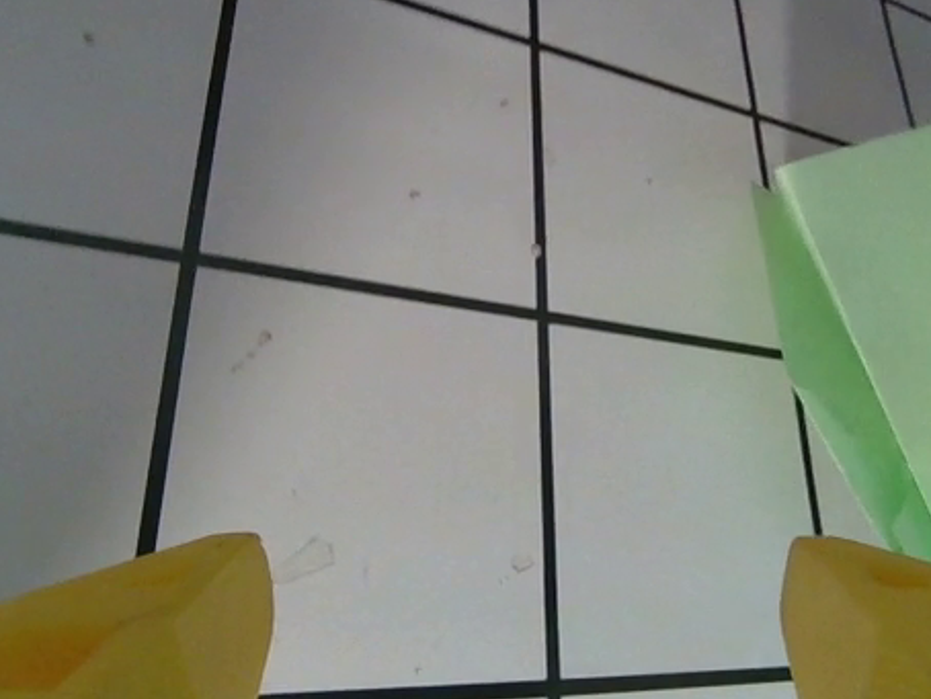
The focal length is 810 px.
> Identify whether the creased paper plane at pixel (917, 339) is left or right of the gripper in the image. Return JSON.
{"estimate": "right"}
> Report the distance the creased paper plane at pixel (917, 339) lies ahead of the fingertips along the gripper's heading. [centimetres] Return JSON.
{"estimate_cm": 14.2}
